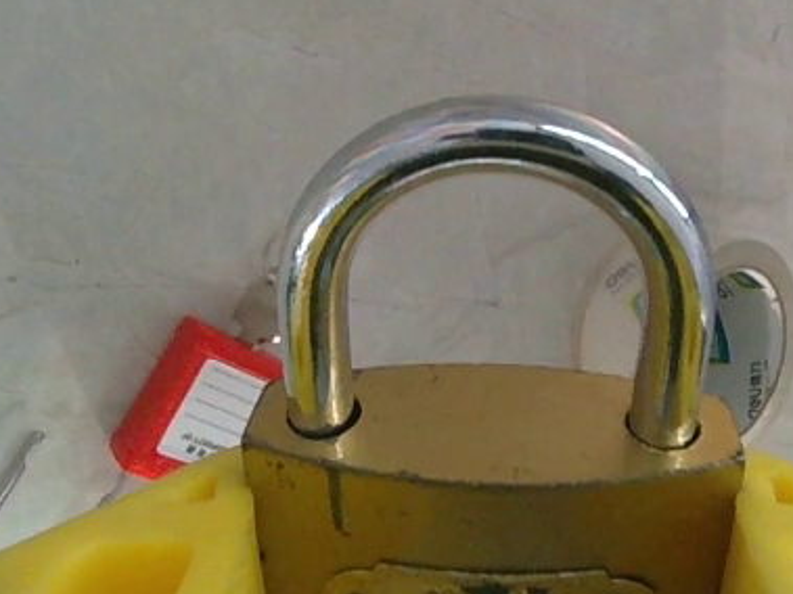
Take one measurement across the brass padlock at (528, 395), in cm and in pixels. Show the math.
Actual size ≈ 4.5 cm
Opposite edges: (262, 397), (701, 394)
Size in the image = sqrt((701 - 262)^2 + (397 - 394)^2) = 439 px
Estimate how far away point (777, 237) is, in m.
0.449
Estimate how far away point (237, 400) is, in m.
0.247
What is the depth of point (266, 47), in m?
0.264
